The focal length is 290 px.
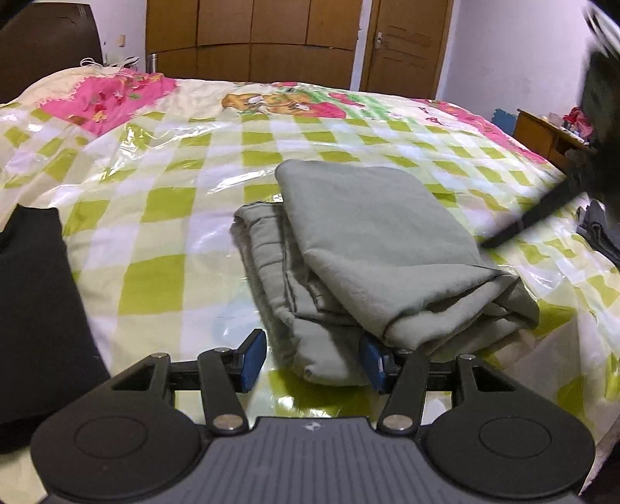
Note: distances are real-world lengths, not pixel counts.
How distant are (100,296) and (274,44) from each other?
2.326 m

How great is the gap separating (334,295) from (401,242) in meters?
0.073

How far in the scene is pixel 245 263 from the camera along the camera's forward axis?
0.234 metres

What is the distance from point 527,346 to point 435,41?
133.02 inches

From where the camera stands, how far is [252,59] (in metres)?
1.794

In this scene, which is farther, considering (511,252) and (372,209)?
(511,252)

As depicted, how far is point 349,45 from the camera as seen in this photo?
181.3 centimetres

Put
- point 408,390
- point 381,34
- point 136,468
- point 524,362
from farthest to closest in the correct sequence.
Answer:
point 381,34 > point 524,362 > point 408,390 > point 136,468

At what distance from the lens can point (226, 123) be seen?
511 millimetres

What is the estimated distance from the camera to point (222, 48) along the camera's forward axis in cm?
167.3

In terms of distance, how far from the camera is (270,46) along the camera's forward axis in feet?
5.703

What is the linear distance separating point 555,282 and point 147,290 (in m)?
0.412

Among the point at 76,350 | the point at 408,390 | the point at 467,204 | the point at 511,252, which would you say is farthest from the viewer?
the point at 467,204

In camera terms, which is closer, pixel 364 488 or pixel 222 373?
pixel 364 488

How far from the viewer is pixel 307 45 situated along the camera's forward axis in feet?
5.814

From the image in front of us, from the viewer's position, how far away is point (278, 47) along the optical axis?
175.3 centimetres

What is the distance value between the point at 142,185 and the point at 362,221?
0.279 meters

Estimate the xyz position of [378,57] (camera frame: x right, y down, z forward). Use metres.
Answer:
(0.681, -2.114, 2.299)

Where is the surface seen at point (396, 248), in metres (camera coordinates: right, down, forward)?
(0.060, -0.013, 0.194)

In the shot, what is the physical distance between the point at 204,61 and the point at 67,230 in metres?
2.218

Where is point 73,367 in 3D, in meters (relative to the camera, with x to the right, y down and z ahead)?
(-0.153, 0.065, 0.129)

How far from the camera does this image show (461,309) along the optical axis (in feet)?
0.479

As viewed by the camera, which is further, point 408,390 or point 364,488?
point 408,390
